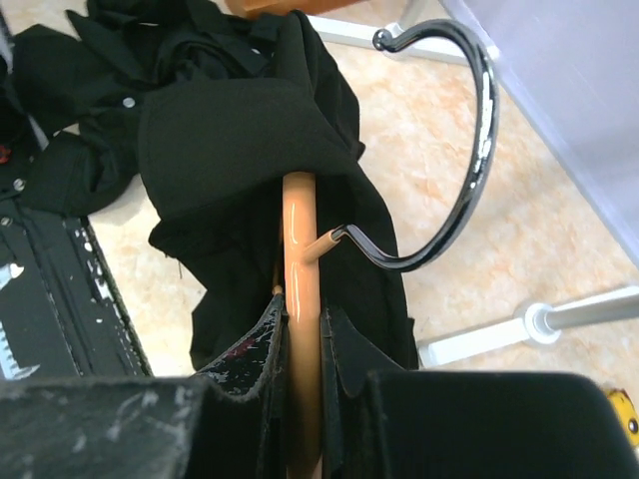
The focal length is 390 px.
distance camera to pixel <335, 32> = 647 millimetres
pixel <42, 59> camera depth = 507 millimetres
real distance pixel <403, 105> to pixel <276, 166> = 576 millimetres
measured depth of pixel <259, 375> = 72 millimetres
pixel <102, 202> camera depth = 485 millimetres
est. distance pixel <42, 59> to pixel <259, 375> = 619 millimetres
farther target (pixel <276, 166>, pixel <403, 105>) = pixel <403, 105>
measured depth of pixel <125, 164> = 485 millimetres
